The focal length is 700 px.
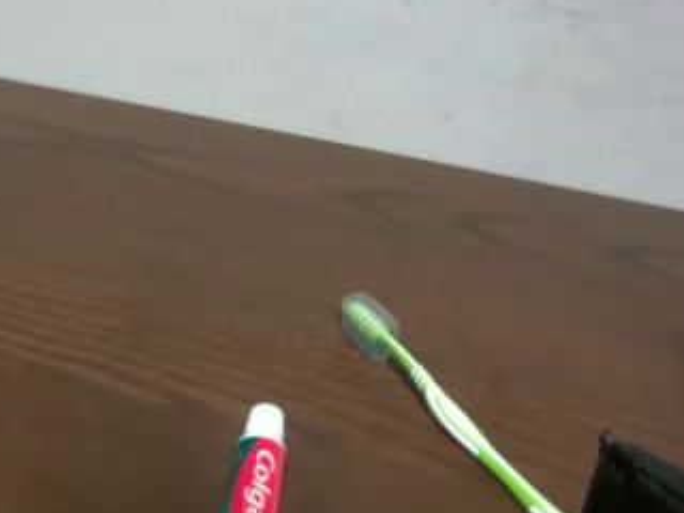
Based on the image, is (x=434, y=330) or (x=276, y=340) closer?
(x=276, y=340)

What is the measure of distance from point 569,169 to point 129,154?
0.37 metres

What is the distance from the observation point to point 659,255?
0.55 metres

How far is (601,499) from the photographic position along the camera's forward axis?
0.09m

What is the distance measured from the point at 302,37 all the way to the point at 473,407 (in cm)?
34.9

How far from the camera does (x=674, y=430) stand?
0.38 meters

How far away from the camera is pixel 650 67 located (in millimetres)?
566

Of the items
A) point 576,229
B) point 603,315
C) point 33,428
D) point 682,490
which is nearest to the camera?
point 682,490

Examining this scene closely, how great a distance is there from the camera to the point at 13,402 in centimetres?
30.4

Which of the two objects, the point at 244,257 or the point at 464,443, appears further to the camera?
the point at 244,257

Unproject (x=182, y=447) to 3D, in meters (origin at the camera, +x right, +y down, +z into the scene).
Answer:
(-0.071, 0.085, 0.304)

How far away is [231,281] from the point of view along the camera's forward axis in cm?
41.9

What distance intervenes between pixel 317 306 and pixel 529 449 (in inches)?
5.39

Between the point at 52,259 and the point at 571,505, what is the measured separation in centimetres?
30.5

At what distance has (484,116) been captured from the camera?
0.60 m

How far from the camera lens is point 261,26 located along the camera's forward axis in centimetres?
57.6

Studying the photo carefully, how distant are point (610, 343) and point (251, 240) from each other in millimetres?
228

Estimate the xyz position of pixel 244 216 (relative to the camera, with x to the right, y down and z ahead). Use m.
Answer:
(-0.070, -0.028, 0.488)

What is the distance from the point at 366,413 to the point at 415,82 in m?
0.33

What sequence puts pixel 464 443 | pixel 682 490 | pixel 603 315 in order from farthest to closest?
pixel 603 315 → pixel 464 443 → pixel 682 490

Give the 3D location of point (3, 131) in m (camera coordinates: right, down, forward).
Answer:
(-0.277, -0.102, 0.533)

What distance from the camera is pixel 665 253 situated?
21.83 inches

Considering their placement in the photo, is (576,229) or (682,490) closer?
(682,490)
